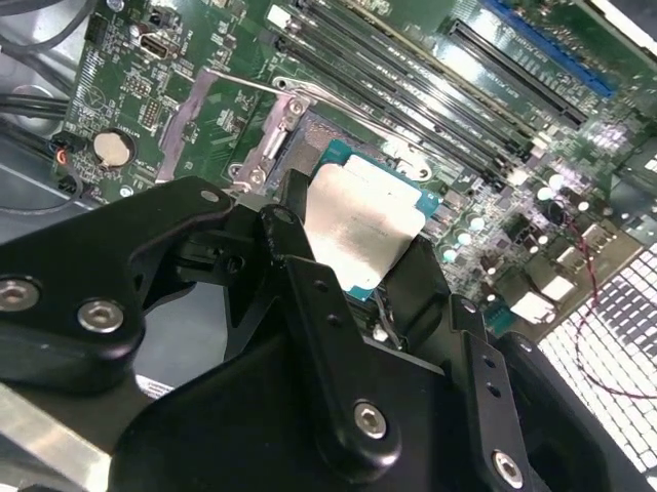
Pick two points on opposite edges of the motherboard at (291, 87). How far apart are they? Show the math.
Real size ≈ 30.1 cm
Edges: (88, 27), (611, 183)
Apparent size = sqrt((611 - 88)^2 + (183 - 27)^2) = 546 px
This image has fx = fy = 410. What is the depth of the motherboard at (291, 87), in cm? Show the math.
Distance = focal length * real size / apparent size = 410 * 30.1 / 546 = 22.6 cm
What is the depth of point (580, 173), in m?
0.238
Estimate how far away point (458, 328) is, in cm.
10.6
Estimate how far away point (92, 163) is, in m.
0.240
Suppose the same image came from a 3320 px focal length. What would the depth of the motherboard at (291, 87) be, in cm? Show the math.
Distance = focal length * real size / apparent size = 3320 * 30.1 / 546 = 183.0 cm
